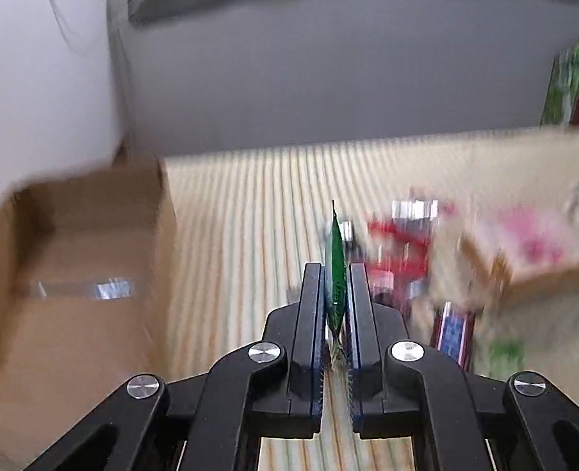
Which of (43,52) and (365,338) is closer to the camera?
(365,338)

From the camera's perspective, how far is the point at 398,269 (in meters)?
0.27

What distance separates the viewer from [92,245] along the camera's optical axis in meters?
0.34

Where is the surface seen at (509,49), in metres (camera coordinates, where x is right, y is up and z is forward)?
(0.538, 0.445, 0.782)

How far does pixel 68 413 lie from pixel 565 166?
0.55 metres

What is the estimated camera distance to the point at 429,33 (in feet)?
2.46

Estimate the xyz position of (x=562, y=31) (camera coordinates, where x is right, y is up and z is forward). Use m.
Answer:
(0.710, 0.515, 0.747)

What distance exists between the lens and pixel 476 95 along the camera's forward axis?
864 mm

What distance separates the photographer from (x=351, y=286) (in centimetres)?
11.3

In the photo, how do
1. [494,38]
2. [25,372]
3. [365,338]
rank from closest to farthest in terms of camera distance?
[365,338] < [25,372] < [494,38]

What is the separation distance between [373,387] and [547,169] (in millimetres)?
438

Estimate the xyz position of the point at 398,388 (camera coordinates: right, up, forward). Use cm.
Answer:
(2.2, -3.4, 7.9)

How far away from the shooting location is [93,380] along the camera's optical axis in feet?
0.77

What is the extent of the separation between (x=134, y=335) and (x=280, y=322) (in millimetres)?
204

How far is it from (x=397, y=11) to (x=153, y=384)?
849 millimetres

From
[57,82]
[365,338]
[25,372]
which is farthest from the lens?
[57,82]

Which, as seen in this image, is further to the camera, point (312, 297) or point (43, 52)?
point (43, 52)

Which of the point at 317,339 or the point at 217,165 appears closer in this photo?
the point at 317,339

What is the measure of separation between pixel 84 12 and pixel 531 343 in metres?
0.78

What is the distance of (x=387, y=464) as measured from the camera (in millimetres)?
189

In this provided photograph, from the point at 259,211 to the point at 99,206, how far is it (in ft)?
0.50

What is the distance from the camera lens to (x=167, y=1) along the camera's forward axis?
2.180ft

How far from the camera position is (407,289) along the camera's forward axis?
25.5 cm
